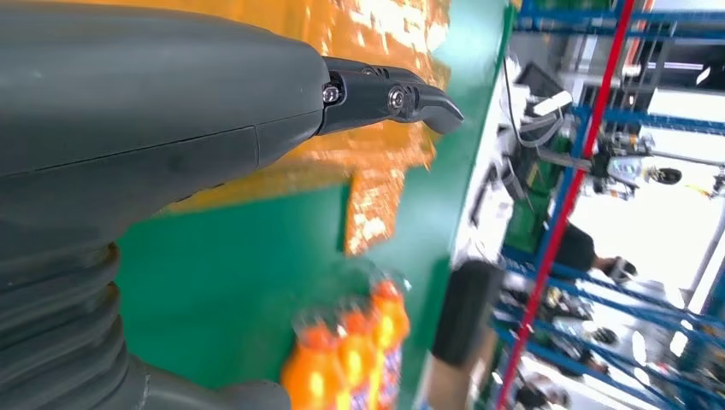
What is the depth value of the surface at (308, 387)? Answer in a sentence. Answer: Along the camera's viewing axis, the surface at (308, 387) is 43.0 cm out.
